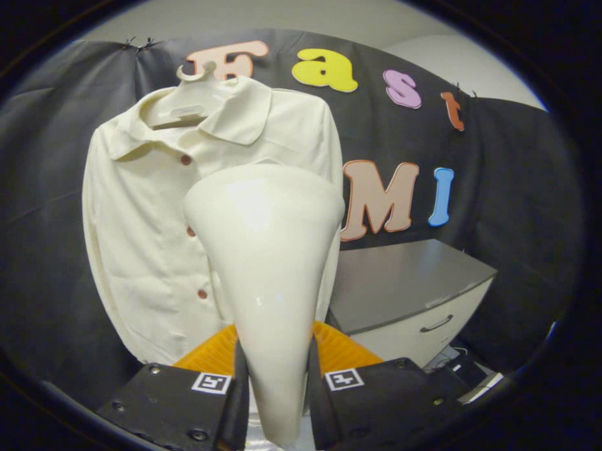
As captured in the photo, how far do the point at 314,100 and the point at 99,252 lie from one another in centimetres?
43.9

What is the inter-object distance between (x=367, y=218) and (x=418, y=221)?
266 millimetres

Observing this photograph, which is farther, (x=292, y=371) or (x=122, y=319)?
(x=122, y=319)

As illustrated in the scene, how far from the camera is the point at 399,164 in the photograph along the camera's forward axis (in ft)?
2.228

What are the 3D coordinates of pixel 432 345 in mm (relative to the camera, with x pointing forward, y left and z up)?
(420, -389, -379)

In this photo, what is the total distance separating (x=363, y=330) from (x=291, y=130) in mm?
351

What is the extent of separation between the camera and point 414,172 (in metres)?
0.704

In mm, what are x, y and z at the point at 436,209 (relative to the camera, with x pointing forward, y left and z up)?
(795, -596, 86)

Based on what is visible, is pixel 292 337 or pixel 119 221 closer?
pixel 292 337

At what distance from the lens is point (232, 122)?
22.4cm

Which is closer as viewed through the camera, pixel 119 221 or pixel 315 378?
pixel 315 378

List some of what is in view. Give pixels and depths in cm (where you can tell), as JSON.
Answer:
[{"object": "grey cabinet", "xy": [410, 284], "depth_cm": 40.5}, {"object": "shirt", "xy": [145, 239], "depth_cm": 23.1}, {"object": "steamer", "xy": [268, 265]}, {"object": "hanger", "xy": [190, 100]}]

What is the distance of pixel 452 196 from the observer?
0.804 metres

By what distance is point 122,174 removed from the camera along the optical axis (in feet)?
0.682

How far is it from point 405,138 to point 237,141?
2.245ft

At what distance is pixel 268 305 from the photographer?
0.312 ft

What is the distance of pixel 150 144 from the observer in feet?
0.664

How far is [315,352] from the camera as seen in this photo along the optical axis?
90 millimetres
